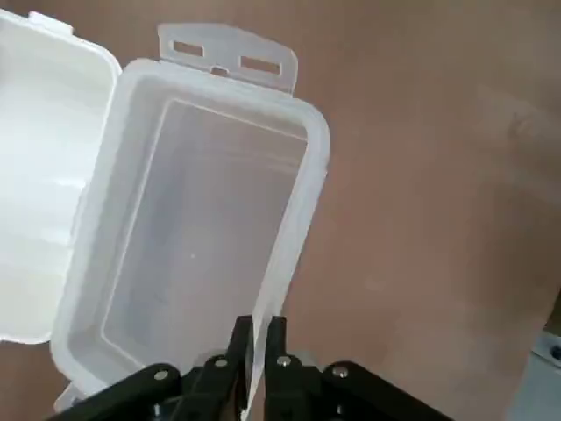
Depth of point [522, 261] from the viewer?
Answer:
Somewhere near 43.9cm.
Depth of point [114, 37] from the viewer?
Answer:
Somewhere near 31.2cm.
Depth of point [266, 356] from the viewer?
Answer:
Somewhere near 11.6cm.
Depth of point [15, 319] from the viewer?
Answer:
Somewhere near 26.2cm.
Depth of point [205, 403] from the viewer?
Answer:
Somewhere near 8.2cm.
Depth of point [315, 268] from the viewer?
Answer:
Somewhere near 38.7cm.
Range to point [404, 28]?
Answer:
35.7cm.
